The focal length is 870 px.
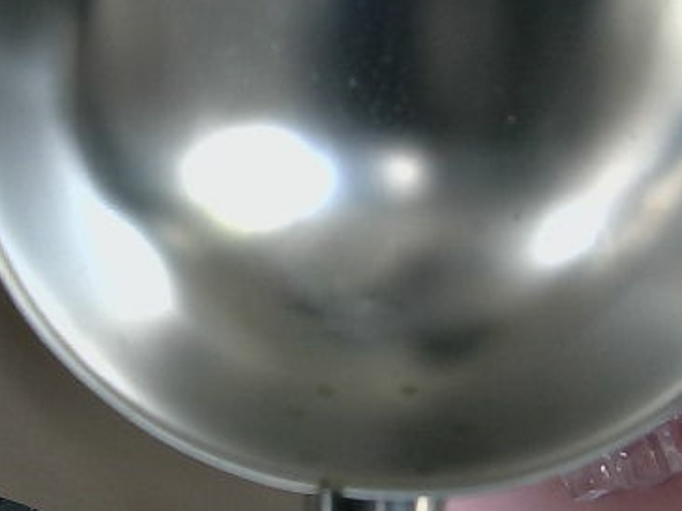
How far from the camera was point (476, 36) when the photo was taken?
113 millimetres

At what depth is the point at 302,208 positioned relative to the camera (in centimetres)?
11.7

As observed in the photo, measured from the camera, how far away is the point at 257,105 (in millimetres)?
117

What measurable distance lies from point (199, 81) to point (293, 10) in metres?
0.016

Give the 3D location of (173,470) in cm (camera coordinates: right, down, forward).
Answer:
(-15.1, 19.3, 77.7)

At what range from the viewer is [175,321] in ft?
0.382

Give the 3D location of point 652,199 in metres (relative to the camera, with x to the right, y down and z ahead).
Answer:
(0.039, -0.007, 0.112)

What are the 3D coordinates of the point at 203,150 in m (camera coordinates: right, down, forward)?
(-0.019, -0.015, 0.120)

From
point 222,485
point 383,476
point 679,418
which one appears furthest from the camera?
point 222,485

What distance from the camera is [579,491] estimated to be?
0.389 meters

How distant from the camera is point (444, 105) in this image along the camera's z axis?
115mm

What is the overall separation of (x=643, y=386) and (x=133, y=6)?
8.4cm

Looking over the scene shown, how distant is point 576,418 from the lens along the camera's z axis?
0.107m

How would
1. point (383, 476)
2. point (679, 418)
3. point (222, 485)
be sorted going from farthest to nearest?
point (222, 485) → point (679, 418) → point (383, 476)

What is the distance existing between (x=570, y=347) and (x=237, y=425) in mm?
43

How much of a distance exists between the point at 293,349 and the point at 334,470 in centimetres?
1.9

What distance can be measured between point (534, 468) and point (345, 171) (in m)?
0.044

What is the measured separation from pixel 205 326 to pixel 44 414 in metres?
0.758

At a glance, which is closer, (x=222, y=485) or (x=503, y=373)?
(x=503, y=373)

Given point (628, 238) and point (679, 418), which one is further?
point (679, 418)

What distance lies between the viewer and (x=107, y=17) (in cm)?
11.9

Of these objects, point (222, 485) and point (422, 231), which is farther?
point (222, 485)

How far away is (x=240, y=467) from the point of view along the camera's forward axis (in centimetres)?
10.6
